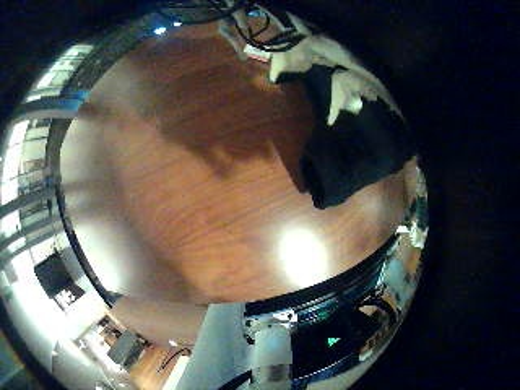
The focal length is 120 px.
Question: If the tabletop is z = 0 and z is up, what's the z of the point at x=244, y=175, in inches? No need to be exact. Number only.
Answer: 0

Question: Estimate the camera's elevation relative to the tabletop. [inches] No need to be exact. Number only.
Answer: 5

